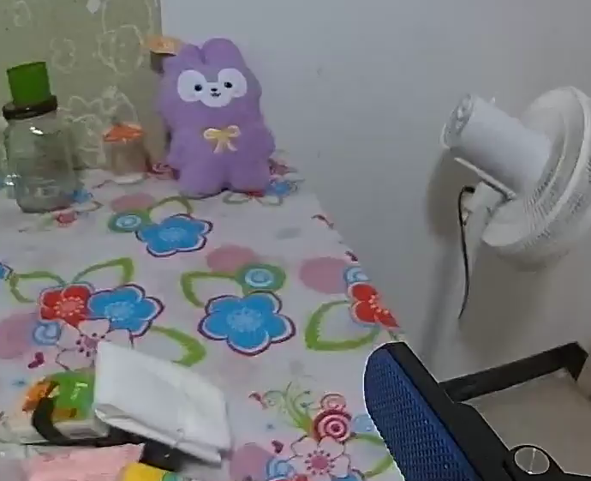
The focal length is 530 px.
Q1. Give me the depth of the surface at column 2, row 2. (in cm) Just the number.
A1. 59.1

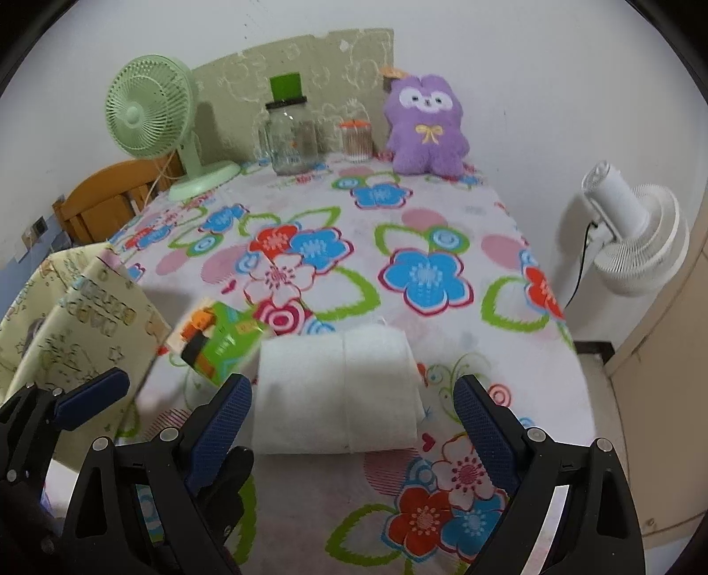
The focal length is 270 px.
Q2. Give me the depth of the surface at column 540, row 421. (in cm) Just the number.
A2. 12.7

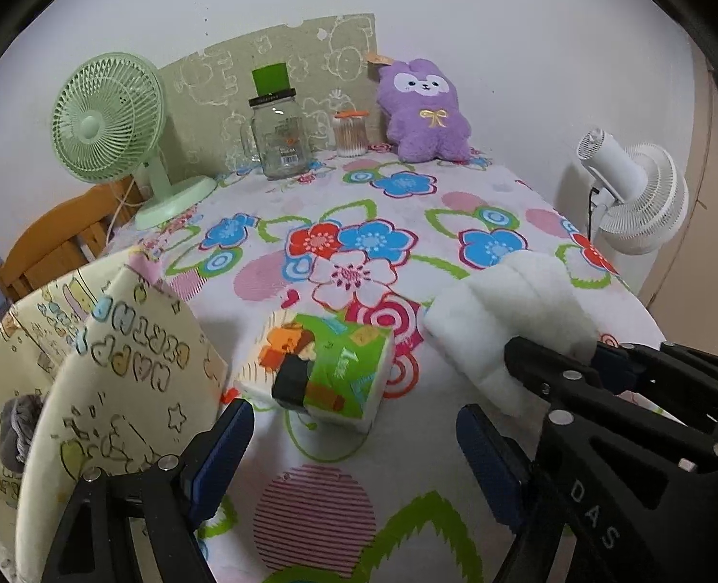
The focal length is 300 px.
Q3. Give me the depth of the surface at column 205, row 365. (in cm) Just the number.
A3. 13.6

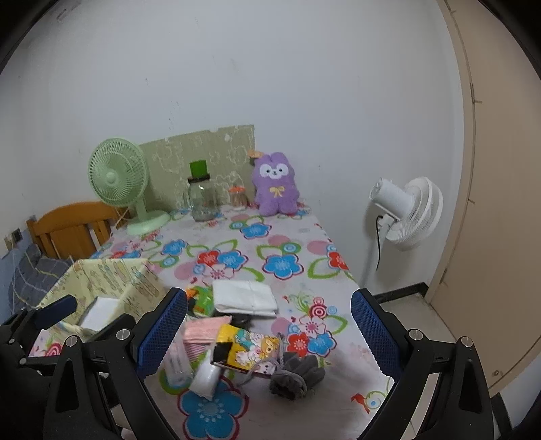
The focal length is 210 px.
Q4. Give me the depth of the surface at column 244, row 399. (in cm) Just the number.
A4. 17.8

